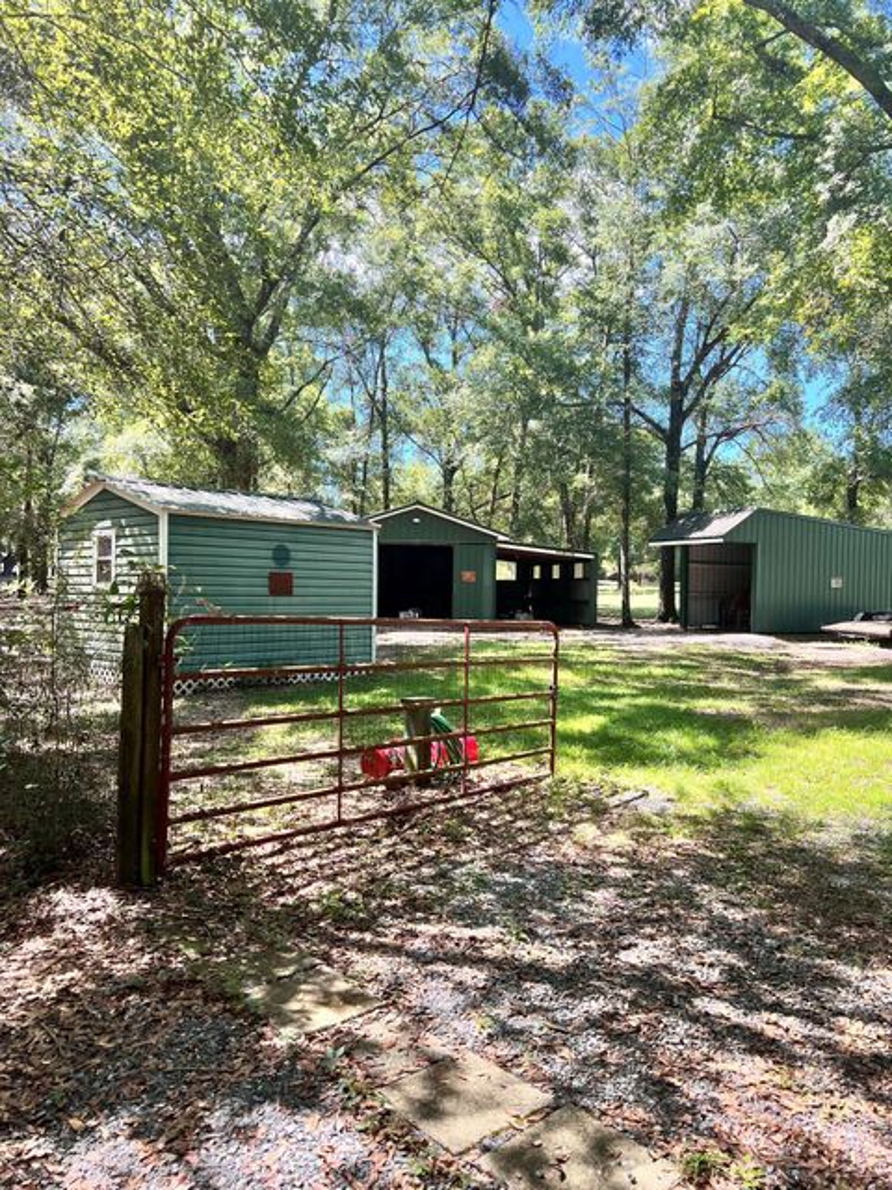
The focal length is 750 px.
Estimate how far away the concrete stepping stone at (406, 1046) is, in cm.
230.1
